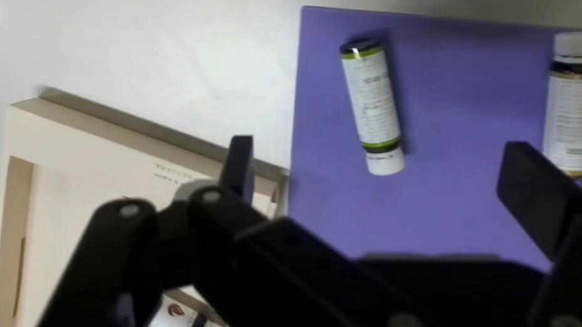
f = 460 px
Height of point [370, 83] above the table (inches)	0.9
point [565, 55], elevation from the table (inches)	0.6
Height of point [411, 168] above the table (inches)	0.0
